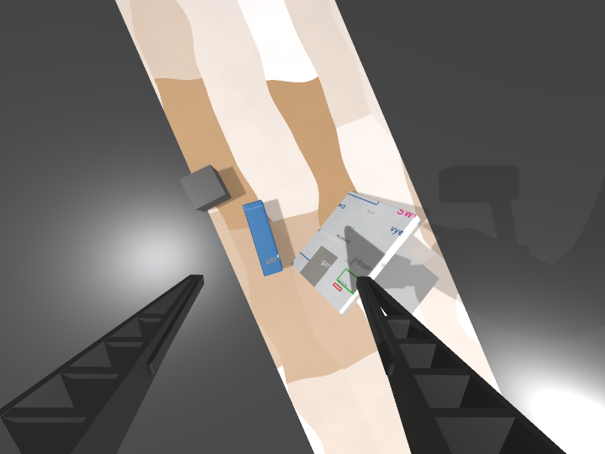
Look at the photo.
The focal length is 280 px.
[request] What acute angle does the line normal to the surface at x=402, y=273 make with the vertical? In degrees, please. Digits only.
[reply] 0
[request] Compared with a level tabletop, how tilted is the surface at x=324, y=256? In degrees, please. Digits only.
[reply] 58
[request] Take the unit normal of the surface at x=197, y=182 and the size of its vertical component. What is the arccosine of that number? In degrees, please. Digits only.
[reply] 0
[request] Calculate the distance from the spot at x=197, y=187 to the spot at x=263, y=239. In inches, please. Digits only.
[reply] 3.1
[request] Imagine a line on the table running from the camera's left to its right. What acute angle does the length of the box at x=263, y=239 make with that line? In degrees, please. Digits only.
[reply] 73
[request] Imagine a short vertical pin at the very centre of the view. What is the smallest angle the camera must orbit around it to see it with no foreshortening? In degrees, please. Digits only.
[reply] 86
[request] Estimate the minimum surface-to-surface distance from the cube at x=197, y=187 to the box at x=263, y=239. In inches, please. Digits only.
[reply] 0.7
